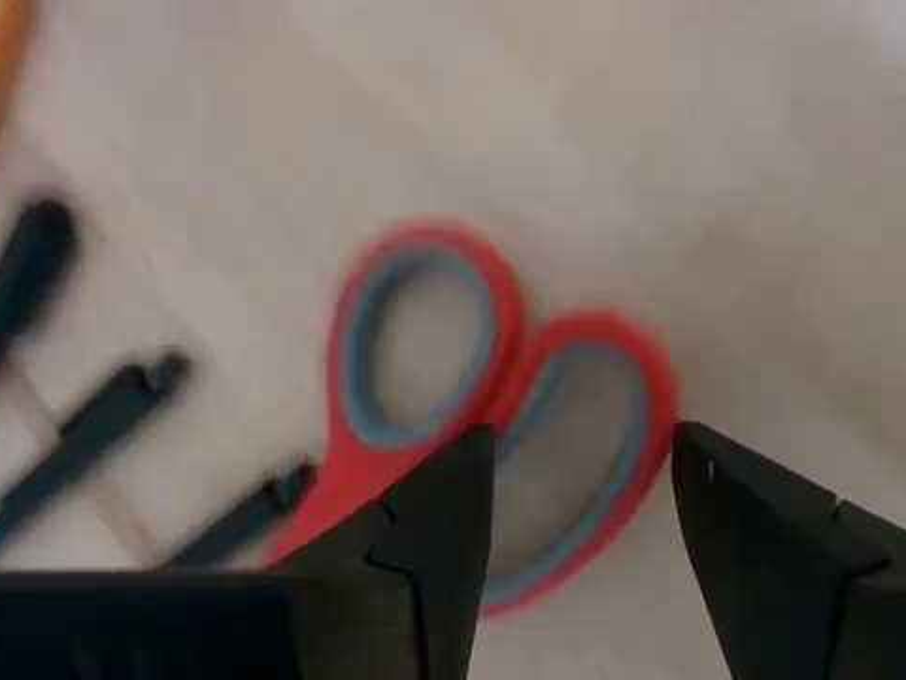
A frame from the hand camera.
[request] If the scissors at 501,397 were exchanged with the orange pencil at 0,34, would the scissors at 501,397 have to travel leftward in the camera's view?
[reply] Yes
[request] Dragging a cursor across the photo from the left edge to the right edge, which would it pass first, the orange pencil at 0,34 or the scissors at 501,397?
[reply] The orange pencil
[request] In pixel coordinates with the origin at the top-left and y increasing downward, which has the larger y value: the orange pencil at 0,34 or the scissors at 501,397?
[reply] The scissors
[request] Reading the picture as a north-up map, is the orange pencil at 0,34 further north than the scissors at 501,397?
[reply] Yes
